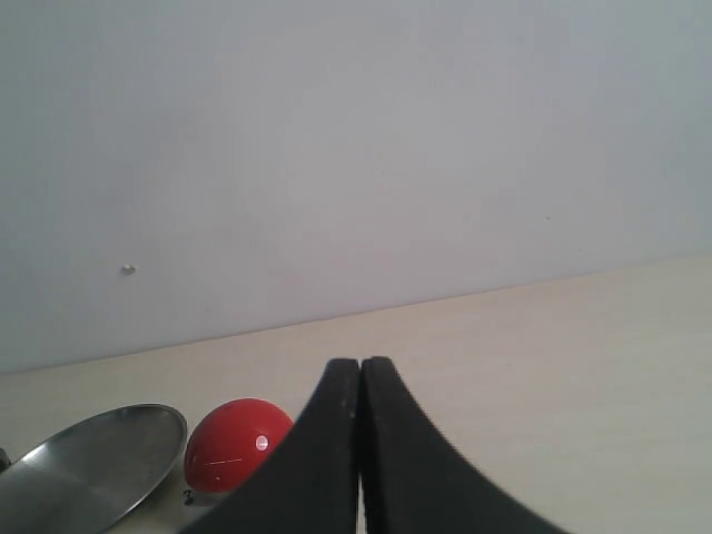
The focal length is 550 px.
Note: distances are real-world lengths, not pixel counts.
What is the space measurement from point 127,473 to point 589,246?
0.552 m

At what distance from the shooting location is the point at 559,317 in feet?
1.901

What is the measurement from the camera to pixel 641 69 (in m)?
0.579

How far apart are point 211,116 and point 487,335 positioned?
1.288 feet

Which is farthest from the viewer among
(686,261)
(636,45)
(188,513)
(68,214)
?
(68,214)

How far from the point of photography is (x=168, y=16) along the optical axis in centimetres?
59.1

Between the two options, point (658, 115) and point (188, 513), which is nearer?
point (188, 513)

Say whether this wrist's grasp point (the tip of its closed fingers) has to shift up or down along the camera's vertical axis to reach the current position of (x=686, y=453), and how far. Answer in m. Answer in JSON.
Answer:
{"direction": "down", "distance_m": 0.107}

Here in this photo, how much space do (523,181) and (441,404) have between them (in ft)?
0.937

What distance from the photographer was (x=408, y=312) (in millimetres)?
674

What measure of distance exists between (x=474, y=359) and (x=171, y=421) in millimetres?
307

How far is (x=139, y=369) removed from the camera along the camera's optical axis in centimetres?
71.0

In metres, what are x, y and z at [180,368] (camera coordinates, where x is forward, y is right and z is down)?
(0.684, -0.215, 0.152)

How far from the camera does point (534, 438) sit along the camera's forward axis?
1.388 ft

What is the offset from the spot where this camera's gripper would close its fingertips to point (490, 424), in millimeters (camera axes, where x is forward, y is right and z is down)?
(329, 109, 111)

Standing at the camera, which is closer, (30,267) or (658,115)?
(658,115)

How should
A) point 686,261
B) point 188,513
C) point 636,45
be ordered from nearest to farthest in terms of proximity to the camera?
point 188,513 → point 636,45 → point 686,261

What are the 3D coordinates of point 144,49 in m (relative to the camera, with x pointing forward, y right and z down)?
(0.607, -0.230, -0.216)

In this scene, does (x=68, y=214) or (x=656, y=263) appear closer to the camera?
(x=656, y=263)

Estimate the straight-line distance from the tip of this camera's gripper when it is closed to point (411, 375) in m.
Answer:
0.436

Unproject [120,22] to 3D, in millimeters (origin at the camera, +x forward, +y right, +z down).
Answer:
(597, -252, -241)

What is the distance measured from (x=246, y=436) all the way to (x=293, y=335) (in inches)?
11.12

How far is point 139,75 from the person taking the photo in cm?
61.8

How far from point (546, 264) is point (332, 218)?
26.9 cm

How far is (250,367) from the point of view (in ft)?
2.105

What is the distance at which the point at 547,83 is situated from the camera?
0.591 meters

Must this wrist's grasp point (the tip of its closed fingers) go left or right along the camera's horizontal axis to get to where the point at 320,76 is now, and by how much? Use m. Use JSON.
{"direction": "left", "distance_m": 0.038}
